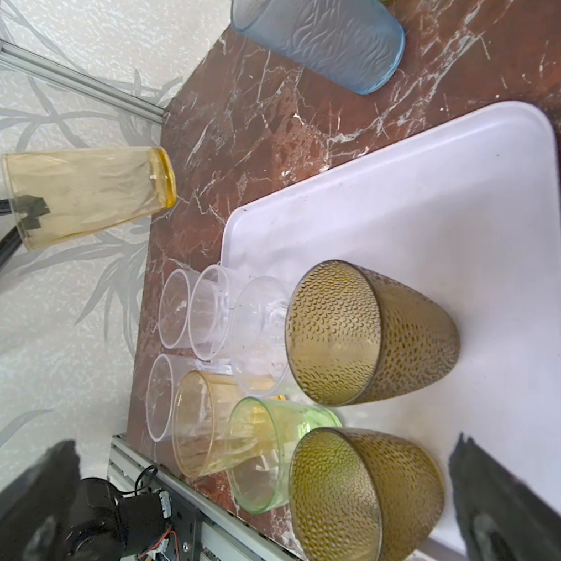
**Relative to my gripper, is the tall blue-grey tumbler at <305, 9> on the left or the right?**
Right

**Do I correct left or right to get aligned with the tray at <441, 211>?**
Right

**What's the forward offset of the tray at <441, 211> from the fingertips along the tool axis? Use centimeters.**
19.4 centimeters

**How far to go forward till I'm level with the tall blue-grey tumbler at <305, 9>? Use centimeters.**
25.5 centimeters

**Please tell me how far I should go up or down in the tool frame to center on the tall blue-grey tumbler at <305, 9>. Use centimeters.**
Up by 10.9 centimeters

